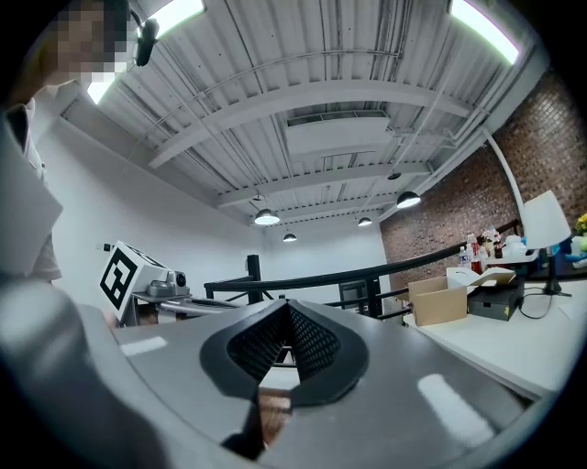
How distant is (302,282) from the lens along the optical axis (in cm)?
103.3

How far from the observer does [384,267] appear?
3.091 ft

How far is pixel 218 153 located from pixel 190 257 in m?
2.04

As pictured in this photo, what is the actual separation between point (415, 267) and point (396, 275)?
214.09 inches

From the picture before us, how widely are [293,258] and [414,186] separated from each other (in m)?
5.11

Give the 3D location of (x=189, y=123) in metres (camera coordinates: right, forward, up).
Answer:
(-1.393, 1.376, 1.482)

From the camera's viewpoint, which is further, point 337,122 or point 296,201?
point 296,201

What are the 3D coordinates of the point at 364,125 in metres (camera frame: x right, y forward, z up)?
(1.015, 1.469, 1.401)

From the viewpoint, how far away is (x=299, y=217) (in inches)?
213.71

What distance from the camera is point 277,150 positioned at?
2.26m

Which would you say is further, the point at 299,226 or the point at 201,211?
the point at 299,226

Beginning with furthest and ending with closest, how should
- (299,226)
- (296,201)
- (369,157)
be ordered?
(299,226) > (296,201) > (369,157)

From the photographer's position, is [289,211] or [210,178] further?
[289,211]

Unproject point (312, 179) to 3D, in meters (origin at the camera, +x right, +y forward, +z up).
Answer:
(0.512, 2.974, 1.112)

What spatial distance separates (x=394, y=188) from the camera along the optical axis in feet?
13.04

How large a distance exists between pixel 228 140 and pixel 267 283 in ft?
7.14

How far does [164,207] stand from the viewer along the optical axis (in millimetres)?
1882

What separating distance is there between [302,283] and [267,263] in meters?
4.97

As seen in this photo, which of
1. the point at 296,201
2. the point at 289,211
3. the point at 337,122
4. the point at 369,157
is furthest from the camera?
the point at 289,211

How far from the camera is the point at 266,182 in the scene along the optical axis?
10.441 feet

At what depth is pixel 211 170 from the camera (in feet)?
7.96

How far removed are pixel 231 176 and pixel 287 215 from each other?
8.609 ft

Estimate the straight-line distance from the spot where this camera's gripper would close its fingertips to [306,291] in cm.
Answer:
605.3

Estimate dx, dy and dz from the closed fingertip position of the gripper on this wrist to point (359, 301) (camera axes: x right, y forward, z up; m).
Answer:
(0.563, 0.840, -0.521)

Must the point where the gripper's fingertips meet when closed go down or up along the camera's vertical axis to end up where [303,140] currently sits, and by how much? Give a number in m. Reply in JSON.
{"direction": "up", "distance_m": 1.290}

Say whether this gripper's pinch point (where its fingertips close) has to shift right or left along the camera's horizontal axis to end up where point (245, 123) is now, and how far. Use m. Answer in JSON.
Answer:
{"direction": "left", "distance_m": 0.625}

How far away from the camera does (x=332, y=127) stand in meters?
1.53
